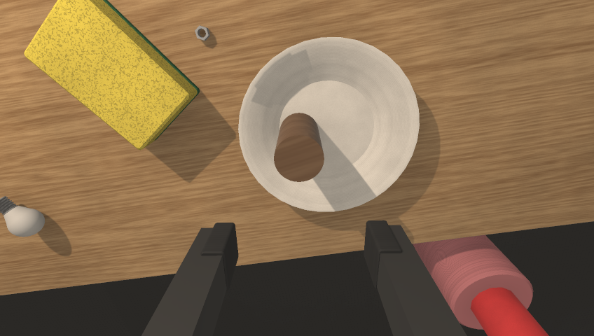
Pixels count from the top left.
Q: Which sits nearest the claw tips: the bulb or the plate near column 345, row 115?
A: plate
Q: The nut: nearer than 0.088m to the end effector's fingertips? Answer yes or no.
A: No
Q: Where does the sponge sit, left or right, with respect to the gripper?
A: left
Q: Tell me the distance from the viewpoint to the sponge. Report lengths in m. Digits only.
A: 0.22
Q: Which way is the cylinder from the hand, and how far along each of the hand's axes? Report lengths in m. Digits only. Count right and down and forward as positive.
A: 0.00, -0.01, 0.09
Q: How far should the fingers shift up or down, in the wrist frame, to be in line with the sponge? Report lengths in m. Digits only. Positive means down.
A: -0.06
